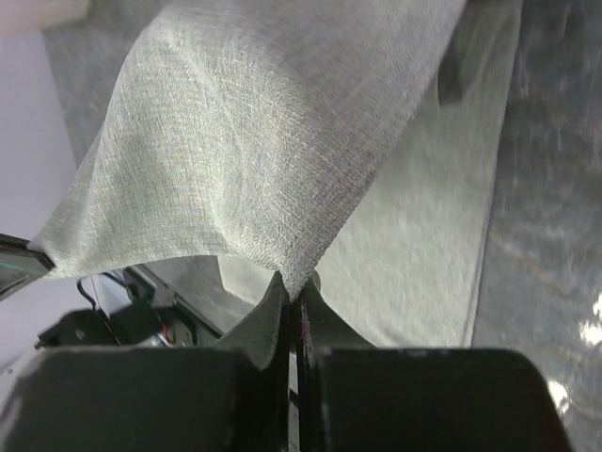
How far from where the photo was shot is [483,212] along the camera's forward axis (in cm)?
19.8

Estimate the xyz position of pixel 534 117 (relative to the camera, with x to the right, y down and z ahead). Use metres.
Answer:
(0.109, -0.051, 0.168)

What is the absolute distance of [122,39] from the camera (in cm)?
38.2

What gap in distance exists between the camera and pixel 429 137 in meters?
0.204

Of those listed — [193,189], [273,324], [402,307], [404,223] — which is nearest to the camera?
[273,324]

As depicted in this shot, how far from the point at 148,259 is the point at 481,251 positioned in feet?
0.629

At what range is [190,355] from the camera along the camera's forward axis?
3.4 cm

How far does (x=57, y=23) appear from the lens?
373 millimetres

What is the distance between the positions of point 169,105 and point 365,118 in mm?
110

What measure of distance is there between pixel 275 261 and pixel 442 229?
130 mm

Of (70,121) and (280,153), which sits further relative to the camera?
(70,121)

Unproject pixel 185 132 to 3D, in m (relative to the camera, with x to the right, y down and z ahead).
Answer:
(-0.059, -0.049, 0.191)

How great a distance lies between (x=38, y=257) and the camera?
0.211m

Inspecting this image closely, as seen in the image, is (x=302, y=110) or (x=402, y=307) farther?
(x=402, y=307)

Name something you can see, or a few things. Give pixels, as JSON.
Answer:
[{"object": "raised cloth", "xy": [254, 142]}]

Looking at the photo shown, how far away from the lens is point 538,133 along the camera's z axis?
16.9 centimetres

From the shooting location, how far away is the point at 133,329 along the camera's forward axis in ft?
1.712

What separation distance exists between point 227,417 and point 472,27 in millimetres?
199
